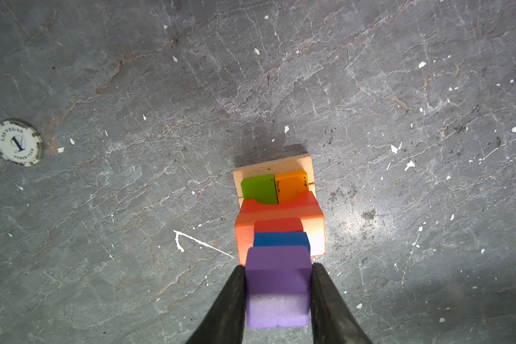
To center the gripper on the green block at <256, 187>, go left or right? left
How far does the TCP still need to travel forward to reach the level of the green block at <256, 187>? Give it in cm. about 8.4 centimeters
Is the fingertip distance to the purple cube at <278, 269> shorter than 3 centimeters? yep
